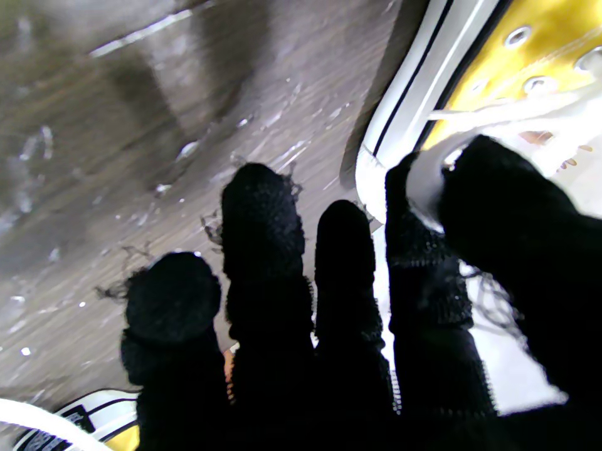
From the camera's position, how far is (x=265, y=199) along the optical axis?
88 mm

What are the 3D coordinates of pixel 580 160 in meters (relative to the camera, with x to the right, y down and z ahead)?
(0.537, -0.126, 0.620)

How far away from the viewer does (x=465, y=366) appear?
91 mm

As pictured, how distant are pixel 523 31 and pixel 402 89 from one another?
56 mm

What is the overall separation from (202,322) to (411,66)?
14.2 cm

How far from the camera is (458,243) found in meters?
0.07

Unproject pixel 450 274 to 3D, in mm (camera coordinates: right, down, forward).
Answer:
(42, 14, 94)

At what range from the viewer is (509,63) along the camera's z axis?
0.12m

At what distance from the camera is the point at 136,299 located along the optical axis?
8.0 centimetres

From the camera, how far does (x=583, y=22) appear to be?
0.357 feet

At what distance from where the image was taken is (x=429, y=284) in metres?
0.10

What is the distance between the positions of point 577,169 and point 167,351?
0.79 meters

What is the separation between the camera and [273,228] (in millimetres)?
88

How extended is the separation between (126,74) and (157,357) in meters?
0.07

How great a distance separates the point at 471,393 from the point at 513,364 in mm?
497

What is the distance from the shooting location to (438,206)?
81mm

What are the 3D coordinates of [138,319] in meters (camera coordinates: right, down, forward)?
(-0.037, 0.022, 0.080)
